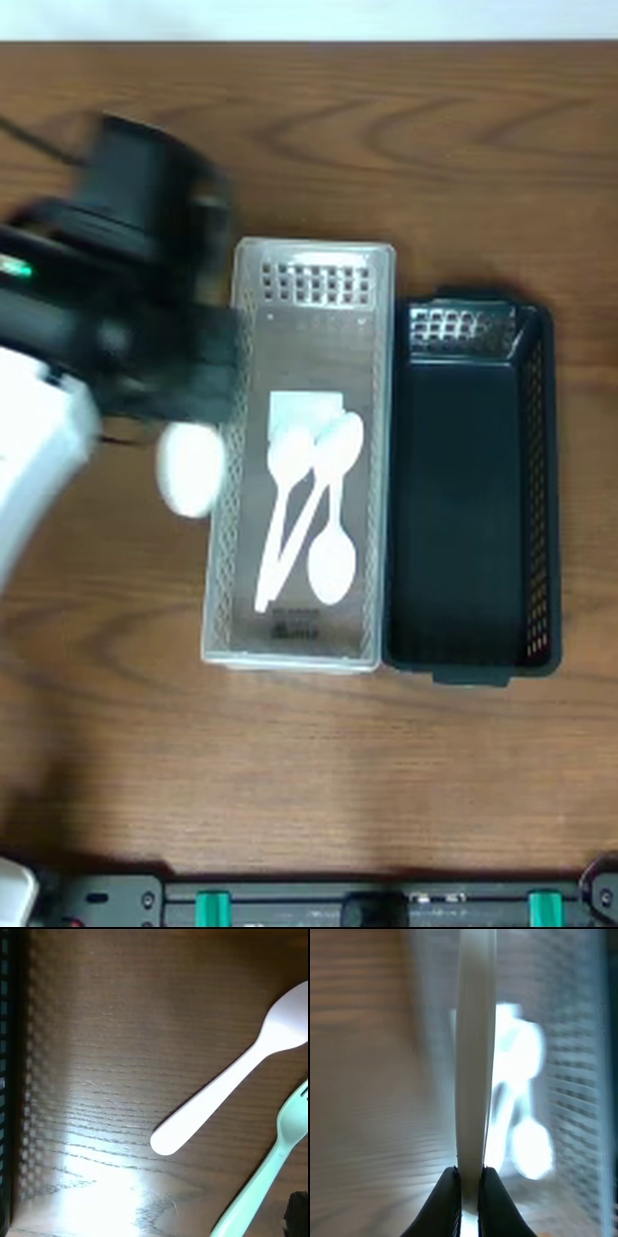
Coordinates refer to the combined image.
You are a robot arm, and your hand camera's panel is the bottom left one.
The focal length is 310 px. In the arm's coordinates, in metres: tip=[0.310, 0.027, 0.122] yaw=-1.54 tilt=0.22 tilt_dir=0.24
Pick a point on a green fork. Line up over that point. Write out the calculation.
Green fork: at (273, 1166)
Spot straight below the gripper: (151, 1107)
Gap right in the picture ≈ 0.091 m
Gap up in the picture ≈ -0.041 m
Picture right, in the arm's axes = (cos(yaw), sin(yaw)) = (cos(-1.54), sin(-1.54)) = (0.031, -1.000)
Picture up, in the arm's axes = (-sin(yaw), cos(yaw)) = (1.000, 0.031)
Move = gap right × picture right + gap up × picture up = 0.091 × (0.031, -1.000) + (-0.041) × (1.000, 0.031) = (-0.038, -0.092) m
Goal = tip + move = (0.310, 0.027) + (-0.038, -0.092) = (0.272, -0.065) m
Length of the move = √((-0.038)² + (-0.092)²) = 0.100 m
Lined up before the move (within 0.02 m)? 0.100 ≥ 0.02, so no
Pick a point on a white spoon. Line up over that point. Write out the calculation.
White spoon: at (249, 1062)
Spot straight below the gripper: (151, 1107)
Gap right in the picture ≈ 0.068 m
Gap up in the picture ≈ 0.035 m
Picture right, in the arm's axes = (cos(yaw), sin(yaw)) = (cos(-1.54), sin(-1.54)) = (0.031, -1.000)
Picture up, in the arm's axes = (-sin(yaw), cos(yaw)) = (1.000, 0.031)
Move = gap right × picture right + gap up × picture up = 0.068 × (0.031, -1.000) + 0.035 × (1.000, 0.031) = (0.037, -0.067) m
Goal = tip + move = (0.310, 0.027) + (0.037, -0.067) = (0.347, -0.040) m
Length of the move = √(0.037² + (-0.067)²) = 0.077 m
Lined up before the move (within 0.02 m)? 0.077 ≥ 0.02, so no
